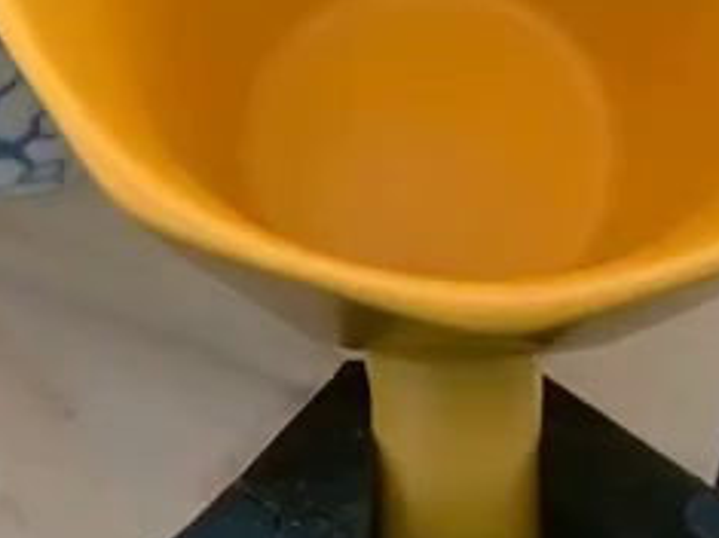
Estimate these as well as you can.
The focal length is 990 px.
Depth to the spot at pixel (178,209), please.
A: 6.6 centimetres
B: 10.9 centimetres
A
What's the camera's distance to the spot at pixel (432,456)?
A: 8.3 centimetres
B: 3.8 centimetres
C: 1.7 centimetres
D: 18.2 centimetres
A
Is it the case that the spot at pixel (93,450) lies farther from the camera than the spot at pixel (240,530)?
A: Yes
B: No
A
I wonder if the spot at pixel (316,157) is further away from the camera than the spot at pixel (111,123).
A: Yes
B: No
A
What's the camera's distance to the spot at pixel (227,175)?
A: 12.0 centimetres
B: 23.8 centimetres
A
